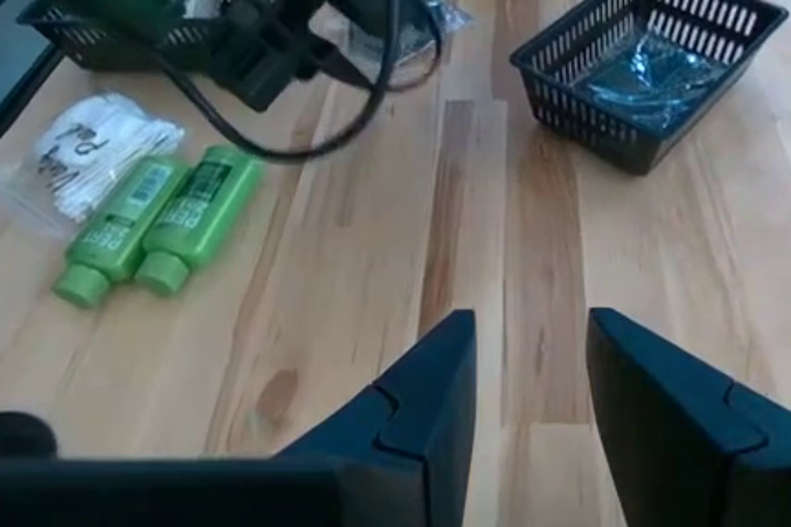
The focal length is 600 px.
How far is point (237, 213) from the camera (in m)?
0.350
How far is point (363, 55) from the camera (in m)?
0.450
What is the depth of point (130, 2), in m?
0.226
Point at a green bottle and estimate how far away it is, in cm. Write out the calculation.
Pixel: (103, 255)
Opposite edges: (71, 300), (174, 160)
Apparent span = sqrt((174 - 71)**2 + (300 - 160)**2) = 174 px
Physical span ~ 9.7 cm
Depth = focal length * physical span / apparent span = 600 * 9.7 / 174 = 33.4 cm
